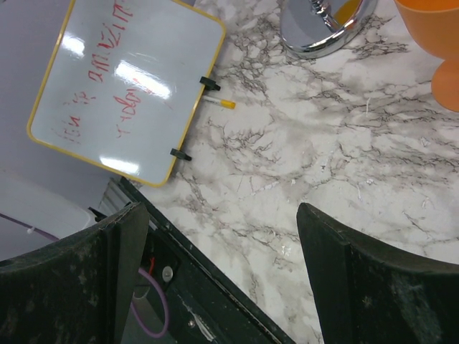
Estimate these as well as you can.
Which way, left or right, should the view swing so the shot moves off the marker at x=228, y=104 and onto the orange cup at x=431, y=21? right
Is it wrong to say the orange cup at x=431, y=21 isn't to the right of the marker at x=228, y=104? yes
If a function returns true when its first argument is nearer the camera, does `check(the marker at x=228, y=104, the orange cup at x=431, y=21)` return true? no
